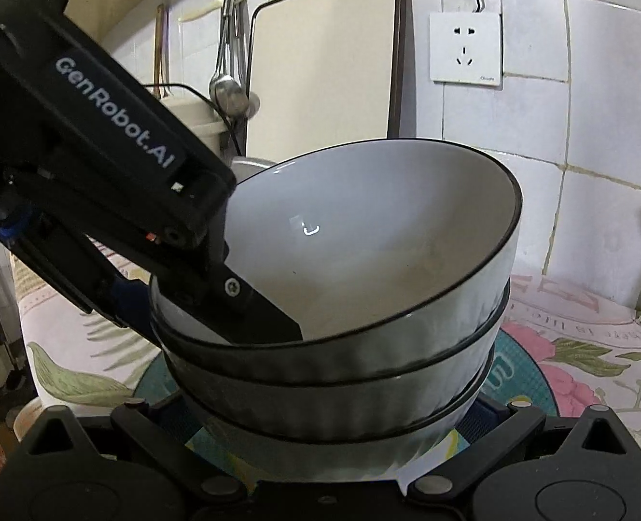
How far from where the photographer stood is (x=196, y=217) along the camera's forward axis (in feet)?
0.24

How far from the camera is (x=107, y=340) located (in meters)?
0.27

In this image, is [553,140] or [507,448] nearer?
[507,448]

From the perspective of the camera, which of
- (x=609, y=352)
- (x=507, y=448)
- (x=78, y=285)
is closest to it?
(x=507, y=448)

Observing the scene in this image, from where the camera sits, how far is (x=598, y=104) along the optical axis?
267 millimetres

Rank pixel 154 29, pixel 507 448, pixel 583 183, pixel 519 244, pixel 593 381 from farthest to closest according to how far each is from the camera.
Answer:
pixel 154 29 → pixel 519 244 → pixel 583 183 → pixel 593 381 → pixel 507 448

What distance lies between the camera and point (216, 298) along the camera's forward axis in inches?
3.93

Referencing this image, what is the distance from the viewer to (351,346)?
62mm

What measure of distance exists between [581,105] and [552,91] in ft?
0.12

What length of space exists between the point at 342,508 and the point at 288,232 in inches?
4.51

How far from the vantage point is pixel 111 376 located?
0.751 ft

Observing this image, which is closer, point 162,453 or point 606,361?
point 162,453

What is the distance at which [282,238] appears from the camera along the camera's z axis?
0.15m

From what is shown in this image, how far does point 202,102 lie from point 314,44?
0.21 m

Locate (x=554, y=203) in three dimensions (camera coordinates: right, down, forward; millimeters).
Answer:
(260, -72, 340)

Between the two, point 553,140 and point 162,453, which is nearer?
point 162,453

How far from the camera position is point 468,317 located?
0.229 feet

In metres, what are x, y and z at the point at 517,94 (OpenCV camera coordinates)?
(0.215, -0.191, 0.327)

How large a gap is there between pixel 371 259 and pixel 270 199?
0.160 ft

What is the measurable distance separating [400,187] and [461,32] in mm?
336

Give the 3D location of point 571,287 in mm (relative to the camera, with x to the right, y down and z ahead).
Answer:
(285, 23, 336)

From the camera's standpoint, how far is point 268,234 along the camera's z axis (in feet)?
0.48

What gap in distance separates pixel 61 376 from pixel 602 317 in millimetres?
499
